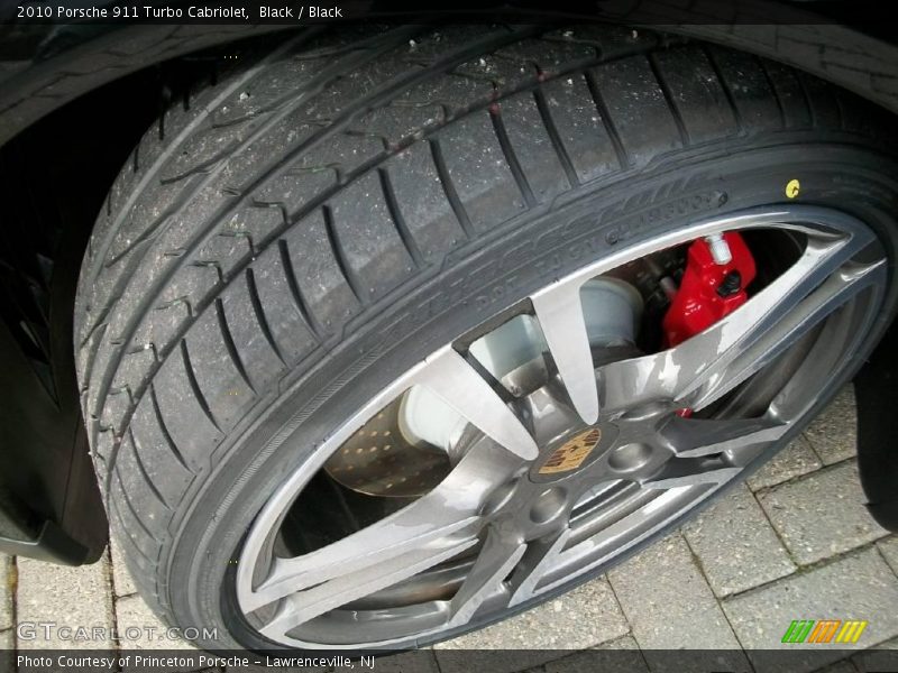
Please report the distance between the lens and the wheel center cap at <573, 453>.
1037 millimetres
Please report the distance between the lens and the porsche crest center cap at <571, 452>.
1035 millimetres
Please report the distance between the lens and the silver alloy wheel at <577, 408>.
974 millimetres
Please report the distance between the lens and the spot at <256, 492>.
925 millimetres
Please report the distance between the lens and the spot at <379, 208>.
846 millimetres
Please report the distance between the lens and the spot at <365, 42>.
855 millimetres
